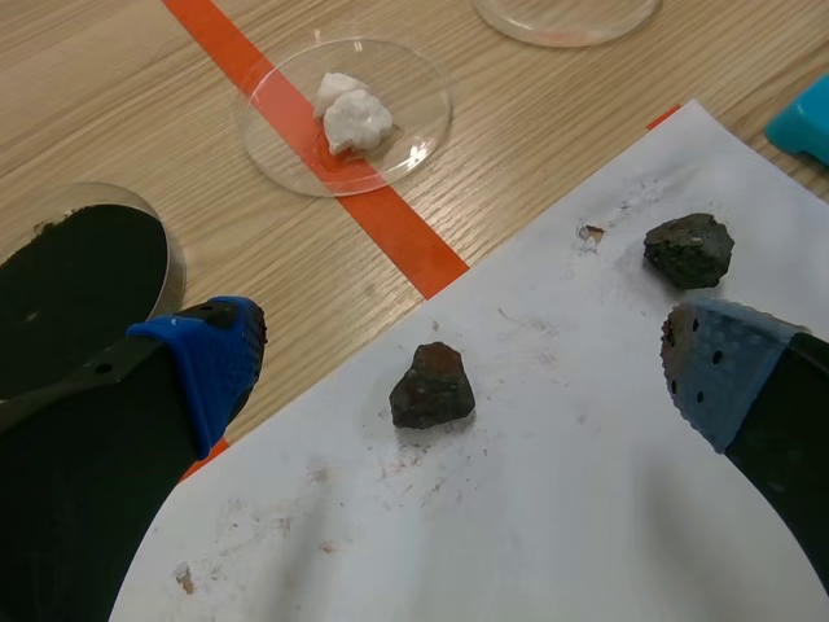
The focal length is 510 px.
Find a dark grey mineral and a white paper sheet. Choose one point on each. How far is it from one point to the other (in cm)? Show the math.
Dark grey mineral: pixel (689, 249), depth ≈ 16.2 cm
White paper sheet: pixel (579, 504), depth ≈ 14.8 cm
Difference across the image ≈ 8.6 cm
Depth difference = 16.2 − 14.8 = 1.4 cm
Distance = √(difference across the image² + depth difference²) = √(8.6² + 1.4²) = 8.7 cm
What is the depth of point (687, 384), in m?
0.100
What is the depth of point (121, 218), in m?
0.199
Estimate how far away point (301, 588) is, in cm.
14.4
